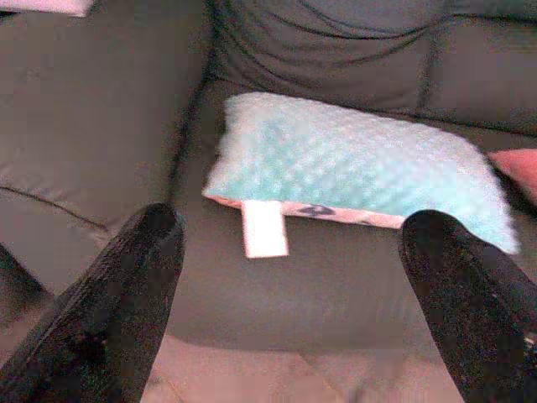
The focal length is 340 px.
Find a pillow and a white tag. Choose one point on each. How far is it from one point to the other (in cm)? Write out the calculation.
Pillow: at (334, 163), depth ≈ 43.0 cm
White tag: at (263, 222), depth ≈ 40.1 cm
Offset across the image ≈ 11.4 cm
Depth offset = 43.0 - 40.1 = 2.9 cm
Distance = sqrt(offset across the image^2 + depth offset^2) = sqrt(11.4^2 + 2.9^2) = 11.8 cm
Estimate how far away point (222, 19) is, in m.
0.697
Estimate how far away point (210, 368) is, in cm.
74.9
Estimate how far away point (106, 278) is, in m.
0.066
